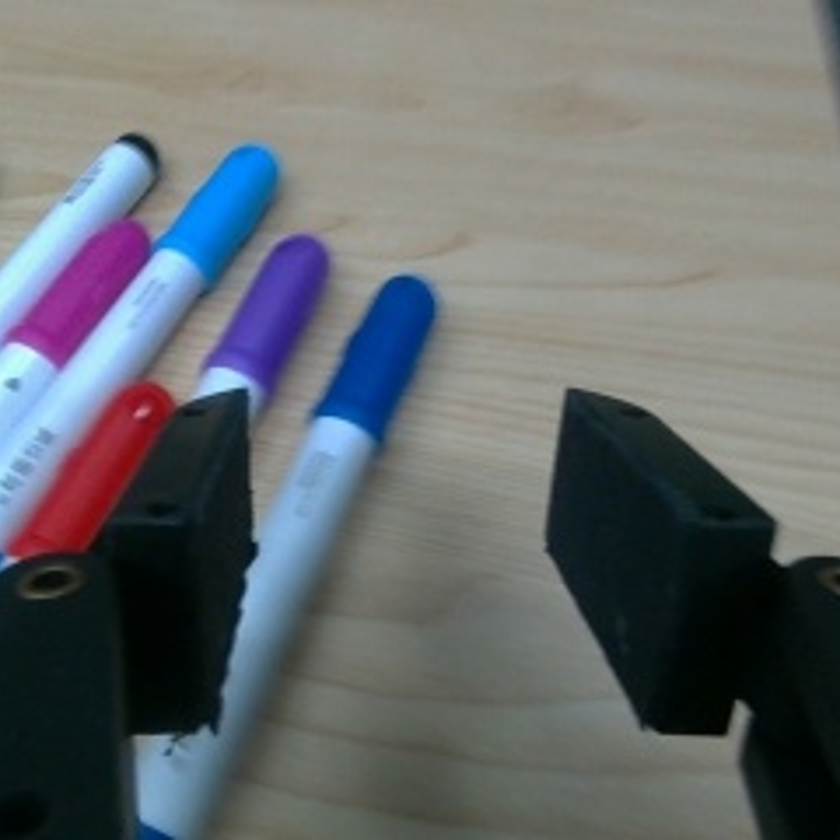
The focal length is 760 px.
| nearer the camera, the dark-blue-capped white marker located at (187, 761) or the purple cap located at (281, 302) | The dark-blue-capped white marker. |
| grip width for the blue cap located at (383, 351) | 1.6 cm. |
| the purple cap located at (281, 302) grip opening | 1.5 cm. |
